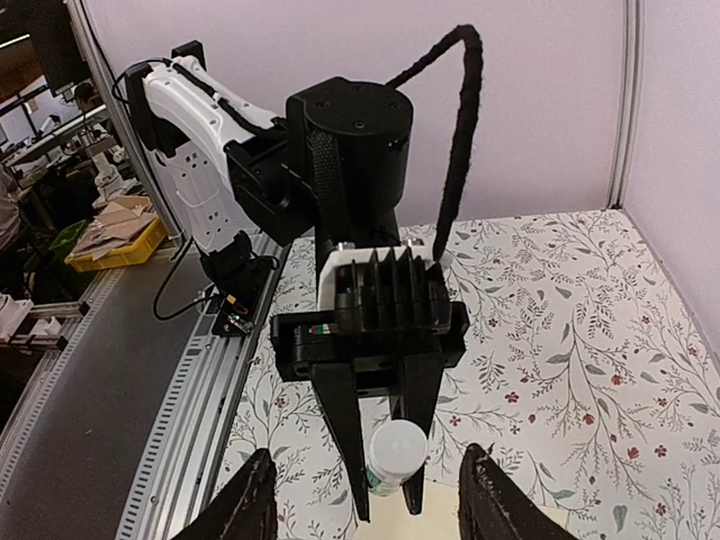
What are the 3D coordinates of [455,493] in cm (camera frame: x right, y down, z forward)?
(10.4, 25.0, 36.6)

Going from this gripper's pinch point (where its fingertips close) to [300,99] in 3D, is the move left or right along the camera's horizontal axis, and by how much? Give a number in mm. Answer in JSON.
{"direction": "left", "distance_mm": 34}

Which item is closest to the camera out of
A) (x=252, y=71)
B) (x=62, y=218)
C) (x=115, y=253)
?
(x=252, y=71)

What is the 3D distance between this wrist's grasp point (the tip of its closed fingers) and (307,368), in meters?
0.089

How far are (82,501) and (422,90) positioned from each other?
2.922 ft

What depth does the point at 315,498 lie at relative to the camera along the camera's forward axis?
1.287ft

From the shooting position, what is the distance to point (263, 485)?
83 millimetres

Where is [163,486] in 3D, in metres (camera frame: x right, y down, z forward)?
(-0.273, 0.302, 0.423)

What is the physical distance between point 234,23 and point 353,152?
578 mm

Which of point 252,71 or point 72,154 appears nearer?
point 252,71

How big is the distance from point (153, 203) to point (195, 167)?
44.4 cm

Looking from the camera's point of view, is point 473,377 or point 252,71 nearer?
point 473,377

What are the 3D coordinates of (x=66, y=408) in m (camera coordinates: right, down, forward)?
(-0.561, 0.269, 0.548)

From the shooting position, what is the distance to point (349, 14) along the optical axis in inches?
21.45

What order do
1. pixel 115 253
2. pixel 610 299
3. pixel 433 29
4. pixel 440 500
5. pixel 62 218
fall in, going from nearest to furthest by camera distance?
1. pixel 440 500
2. pixel 610 299
3. pixel 433 29
4. pixel 115 253
5. pixel 62 218

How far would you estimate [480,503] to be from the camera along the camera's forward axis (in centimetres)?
7.4

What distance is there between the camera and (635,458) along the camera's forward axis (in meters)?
0.333

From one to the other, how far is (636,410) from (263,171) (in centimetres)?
49.9

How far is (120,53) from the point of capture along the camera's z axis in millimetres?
584

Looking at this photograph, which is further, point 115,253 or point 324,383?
point 115,253

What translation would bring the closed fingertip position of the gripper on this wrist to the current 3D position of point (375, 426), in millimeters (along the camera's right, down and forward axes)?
(16, 147, 361)

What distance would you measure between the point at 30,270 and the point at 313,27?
338.5 cm

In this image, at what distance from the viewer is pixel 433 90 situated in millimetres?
627

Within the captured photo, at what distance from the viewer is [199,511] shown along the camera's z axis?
15.44 inches

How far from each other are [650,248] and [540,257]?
232 millimetres

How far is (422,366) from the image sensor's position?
178mm

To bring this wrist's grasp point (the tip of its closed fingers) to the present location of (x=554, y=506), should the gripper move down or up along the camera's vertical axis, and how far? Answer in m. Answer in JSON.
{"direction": "down", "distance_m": 0.208}
